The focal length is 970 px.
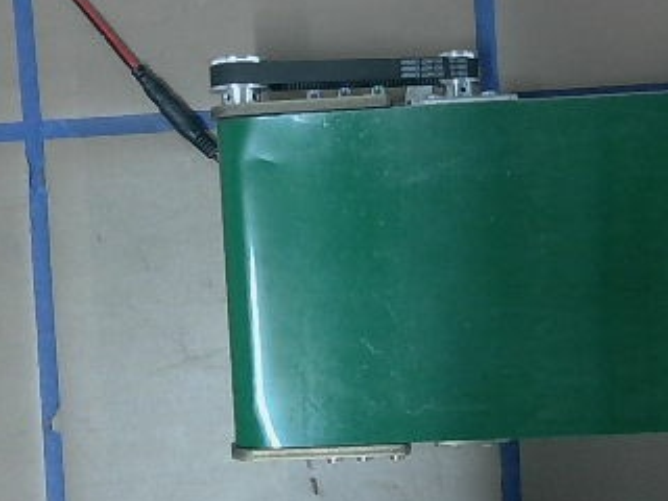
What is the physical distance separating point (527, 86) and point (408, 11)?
0.072 meters

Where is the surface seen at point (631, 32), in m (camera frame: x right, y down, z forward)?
(0.151, -0.110, 0.486)

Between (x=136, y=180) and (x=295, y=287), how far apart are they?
128 millimetres

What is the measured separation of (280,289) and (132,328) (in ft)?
0.388

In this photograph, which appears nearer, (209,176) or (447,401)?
(447,401)

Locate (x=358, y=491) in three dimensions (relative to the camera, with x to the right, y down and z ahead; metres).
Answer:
(0.013, 0.126, 0.506)

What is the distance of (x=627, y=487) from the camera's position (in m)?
0.494

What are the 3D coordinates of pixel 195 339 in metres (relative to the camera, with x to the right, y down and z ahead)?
(-0.073, 0.047, 0.511)

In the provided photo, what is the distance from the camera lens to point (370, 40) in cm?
49.7

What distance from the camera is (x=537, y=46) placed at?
0.490m

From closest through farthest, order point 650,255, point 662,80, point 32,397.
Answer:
point 650,255 < point 662,80 < point 32,397

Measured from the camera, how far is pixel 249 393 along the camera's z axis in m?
0.435

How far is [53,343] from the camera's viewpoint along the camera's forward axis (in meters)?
0.518

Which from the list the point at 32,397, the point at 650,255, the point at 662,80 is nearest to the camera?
the point at 650,255

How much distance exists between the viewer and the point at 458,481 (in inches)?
19.73

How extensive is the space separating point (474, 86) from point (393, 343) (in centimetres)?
12.8

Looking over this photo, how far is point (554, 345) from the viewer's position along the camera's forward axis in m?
0.423

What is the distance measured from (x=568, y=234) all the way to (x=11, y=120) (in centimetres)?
29.4

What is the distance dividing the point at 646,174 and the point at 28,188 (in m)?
0.313

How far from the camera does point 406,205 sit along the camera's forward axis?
0.427m

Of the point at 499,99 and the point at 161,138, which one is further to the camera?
the point at 161,138

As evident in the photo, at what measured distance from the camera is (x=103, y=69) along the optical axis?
0.509 metres

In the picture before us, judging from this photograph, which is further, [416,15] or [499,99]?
[416,15]
